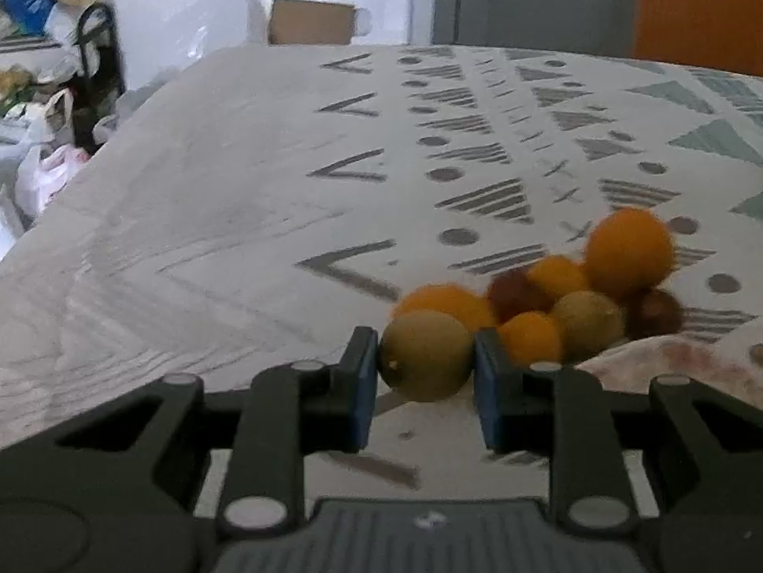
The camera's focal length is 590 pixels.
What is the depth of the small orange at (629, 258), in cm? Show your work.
Physical span ≈ 3.4 cm
Edge pixels: (612, 214), (641, 290)
Apparent span = √((641 − 612)² + (290 − 214)²) = 81 px
Distance = focal length × physical span / apparent span = 590 × 3.4 / 81 = 24.8 cm
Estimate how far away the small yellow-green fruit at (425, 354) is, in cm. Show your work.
Physical span ≈ 2.3 cm
Edge pixels: (425, 310), (425, 401)
Apparent span = 401 − 310 = 91 px
Distance = focal length × physical span / apparent span = 590 × 2.3 / 91 = 14.9 cm
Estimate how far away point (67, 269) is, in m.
0.240
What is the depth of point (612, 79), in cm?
47.7
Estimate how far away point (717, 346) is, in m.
0.230
